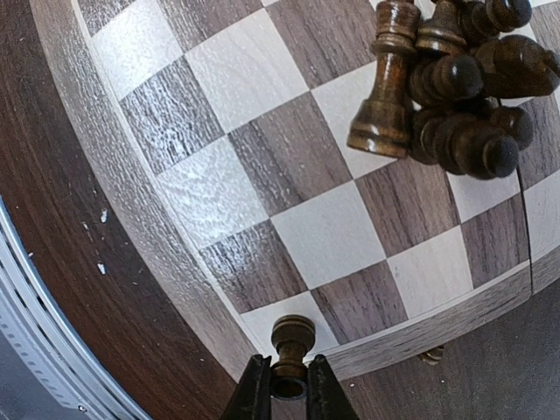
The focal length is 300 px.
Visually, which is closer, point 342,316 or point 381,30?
point 381,30

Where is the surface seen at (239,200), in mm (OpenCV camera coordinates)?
(-15, -2, 96)

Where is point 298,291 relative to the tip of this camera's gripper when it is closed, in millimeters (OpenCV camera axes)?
(4, -24, 12)

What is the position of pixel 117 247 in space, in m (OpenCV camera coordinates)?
(-0.086, 0.020, 0.136)

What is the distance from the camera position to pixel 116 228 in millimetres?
133

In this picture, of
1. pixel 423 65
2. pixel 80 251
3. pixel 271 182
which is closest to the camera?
pixel 423 65

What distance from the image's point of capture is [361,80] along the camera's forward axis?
0.267 ft

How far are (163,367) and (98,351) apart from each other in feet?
0.182

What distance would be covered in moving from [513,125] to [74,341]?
265mm

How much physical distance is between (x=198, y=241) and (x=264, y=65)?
0.208ft

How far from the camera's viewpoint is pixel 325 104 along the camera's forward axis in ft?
0.278

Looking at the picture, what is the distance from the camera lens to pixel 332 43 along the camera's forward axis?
0.258 ft

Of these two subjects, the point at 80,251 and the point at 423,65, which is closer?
the point at 423,65

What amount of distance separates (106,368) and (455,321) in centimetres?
22.8

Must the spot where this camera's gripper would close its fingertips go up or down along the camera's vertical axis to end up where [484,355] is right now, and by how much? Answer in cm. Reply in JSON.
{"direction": "down", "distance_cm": 3.7}

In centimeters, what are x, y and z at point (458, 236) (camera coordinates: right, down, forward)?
(6.1, 1.0, 9.3)

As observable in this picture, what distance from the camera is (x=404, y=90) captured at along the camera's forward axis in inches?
2.80

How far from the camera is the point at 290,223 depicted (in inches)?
3.82

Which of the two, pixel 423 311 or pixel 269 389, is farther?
pixel 423 311

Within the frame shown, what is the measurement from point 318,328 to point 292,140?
7.1 centimetres

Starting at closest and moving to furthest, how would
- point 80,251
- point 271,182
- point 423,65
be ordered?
point 423,65 → point 271,182 → point 80,251

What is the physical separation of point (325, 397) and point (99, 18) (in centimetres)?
14.4

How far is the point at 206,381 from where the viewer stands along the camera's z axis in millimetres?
161

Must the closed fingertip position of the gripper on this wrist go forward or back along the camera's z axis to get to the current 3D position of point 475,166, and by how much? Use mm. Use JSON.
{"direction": "back", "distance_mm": 42}

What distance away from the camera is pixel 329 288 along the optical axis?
0.103 meters

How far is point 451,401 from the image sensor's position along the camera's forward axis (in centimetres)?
15.4

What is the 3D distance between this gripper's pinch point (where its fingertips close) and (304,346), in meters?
0.010
